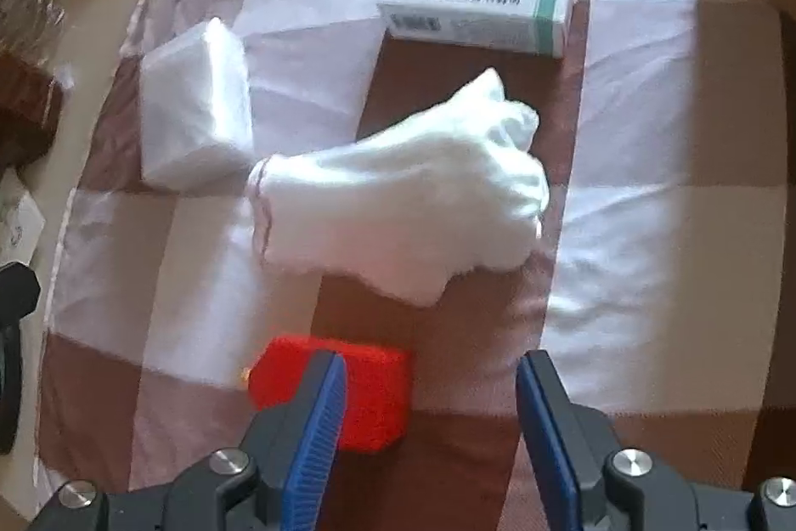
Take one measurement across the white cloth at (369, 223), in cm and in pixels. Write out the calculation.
True size ≈ 12.6 cm
Edge pixels: (267, 264), (533, 158)
Apparent size = √((533 − 267)² + (264 − 158)²) = 286 px
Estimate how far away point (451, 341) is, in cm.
22.9
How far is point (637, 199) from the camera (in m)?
0.221
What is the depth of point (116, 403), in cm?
26.9
